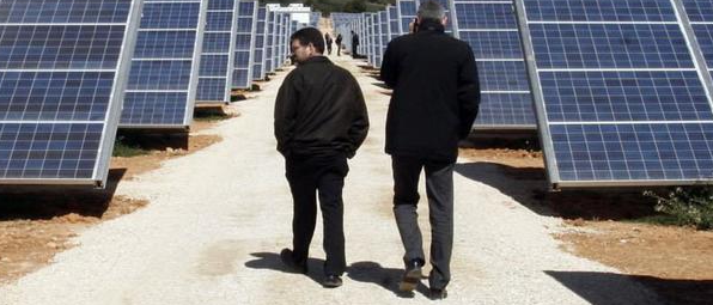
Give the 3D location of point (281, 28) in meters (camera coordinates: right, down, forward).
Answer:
(-4.05, -6.74, 53.01)

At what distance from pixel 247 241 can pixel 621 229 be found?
461 cm

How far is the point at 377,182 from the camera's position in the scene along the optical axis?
15.5 meters

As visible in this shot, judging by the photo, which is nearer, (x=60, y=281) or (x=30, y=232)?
(x=60, y=281)

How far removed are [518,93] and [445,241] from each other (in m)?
11.1

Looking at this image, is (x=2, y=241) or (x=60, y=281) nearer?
(x=60, y=281)

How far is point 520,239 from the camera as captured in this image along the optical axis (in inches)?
447

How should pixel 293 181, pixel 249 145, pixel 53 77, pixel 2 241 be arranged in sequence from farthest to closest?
pixel 249 145
pixel 53 77
pixel 2 241
pixel 293 181

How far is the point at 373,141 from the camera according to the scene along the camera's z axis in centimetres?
2116

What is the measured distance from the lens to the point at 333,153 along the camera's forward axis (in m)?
8.97

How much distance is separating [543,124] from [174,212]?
4.93 metres

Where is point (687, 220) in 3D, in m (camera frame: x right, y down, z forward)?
(4.02, 0.82, 12.19)

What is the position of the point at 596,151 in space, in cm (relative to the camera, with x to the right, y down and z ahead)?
(303, -2, 1258)

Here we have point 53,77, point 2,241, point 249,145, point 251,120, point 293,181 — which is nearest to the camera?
point 293,181

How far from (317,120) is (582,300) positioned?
2811 mm

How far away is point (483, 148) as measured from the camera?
19.8 m

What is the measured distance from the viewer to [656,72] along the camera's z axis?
1399cm

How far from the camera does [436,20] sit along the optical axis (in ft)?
28.5

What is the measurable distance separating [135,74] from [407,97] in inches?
492

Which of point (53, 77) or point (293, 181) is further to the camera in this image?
point (53, 77)

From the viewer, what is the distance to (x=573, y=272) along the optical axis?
988 cm

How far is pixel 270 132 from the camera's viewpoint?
22.8 m

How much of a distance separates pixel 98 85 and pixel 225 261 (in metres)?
4.28
